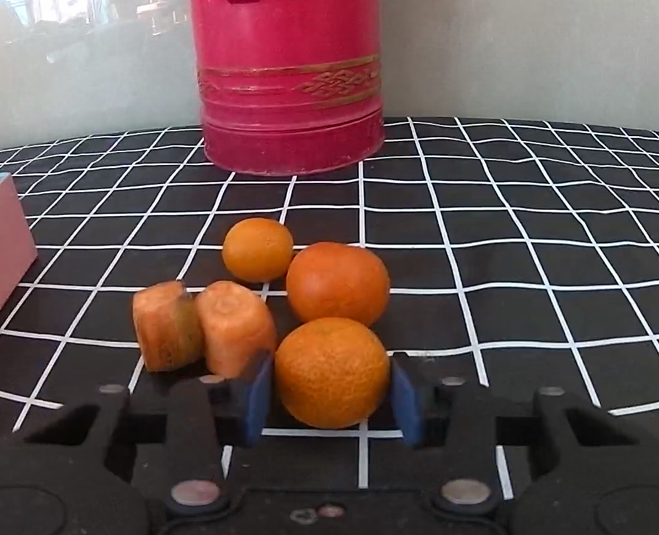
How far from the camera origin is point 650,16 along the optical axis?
0.337 meters

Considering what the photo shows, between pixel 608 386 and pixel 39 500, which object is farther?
pixel 608 386

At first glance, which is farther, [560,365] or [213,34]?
[213,34]

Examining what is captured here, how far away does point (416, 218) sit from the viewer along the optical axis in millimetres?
258

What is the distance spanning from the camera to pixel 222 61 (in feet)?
0.918

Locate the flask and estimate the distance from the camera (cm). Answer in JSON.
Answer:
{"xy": [283, 8], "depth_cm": 24.9}

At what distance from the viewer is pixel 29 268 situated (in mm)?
232

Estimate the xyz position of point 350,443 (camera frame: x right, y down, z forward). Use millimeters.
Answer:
(7, 59, 145)

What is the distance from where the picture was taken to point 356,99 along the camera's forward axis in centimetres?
30.4

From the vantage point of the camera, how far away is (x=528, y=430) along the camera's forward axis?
85 millimetres

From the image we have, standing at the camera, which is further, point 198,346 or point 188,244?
point 188,244

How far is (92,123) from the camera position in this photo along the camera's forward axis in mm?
434

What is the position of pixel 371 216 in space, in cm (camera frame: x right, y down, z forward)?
(2.4, -2.9, 26.1)

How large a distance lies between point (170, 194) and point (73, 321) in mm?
126

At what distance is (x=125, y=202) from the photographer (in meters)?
0.292

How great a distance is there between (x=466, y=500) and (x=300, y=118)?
0.895ft

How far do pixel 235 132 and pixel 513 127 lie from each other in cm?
25.1

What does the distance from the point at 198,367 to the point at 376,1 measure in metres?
0.269
